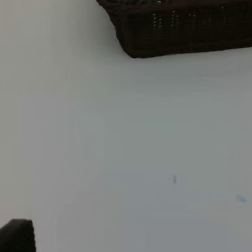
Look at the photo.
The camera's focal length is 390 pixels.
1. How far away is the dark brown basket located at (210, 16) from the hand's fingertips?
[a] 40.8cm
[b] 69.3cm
[a]
